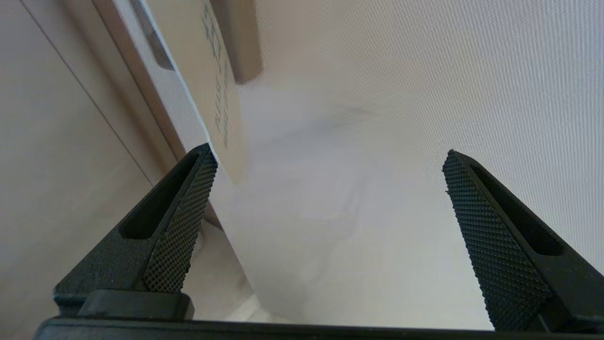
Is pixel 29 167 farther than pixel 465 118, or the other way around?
pixel 29 167

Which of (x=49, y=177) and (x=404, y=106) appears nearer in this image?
(x=404, y=106)

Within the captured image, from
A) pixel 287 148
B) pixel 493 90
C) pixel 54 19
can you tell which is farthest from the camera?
pixel 54 19

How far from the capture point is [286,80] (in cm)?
23.7

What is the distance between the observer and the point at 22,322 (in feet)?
1.786

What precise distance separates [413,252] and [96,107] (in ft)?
1.860

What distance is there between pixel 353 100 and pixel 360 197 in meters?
0.118

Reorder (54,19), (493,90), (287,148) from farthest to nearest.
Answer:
(54,19) → (287,148) → (493,90)

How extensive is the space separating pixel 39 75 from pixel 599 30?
24.01 inches

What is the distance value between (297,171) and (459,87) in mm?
181

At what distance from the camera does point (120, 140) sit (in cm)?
60.0

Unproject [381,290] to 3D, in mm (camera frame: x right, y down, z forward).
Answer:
(125, 184, 468)

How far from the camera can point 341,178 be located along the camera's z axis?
11.76 inches

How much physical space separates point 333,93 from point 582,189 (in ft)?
0.590

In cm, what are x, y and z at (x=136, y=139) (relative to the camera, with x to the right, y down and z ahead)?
(-34.6, -6.8, 63.5)

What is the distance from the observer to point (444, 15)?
0.155m

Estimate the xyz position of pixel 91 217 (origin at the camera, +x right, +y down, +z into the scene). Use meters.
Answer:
(-0.416, 0.091, 0.596)

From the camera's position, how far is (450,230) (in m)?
0.285

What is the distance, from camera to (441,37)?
16.3 cm

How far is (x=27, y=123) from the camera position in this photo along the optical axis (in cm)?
44.8

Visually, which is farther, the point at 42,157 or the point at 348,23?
the point at 42,157

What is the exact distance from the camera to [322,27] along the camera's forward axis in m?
0.190

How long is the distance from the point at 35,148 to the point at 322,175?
0.465 metres
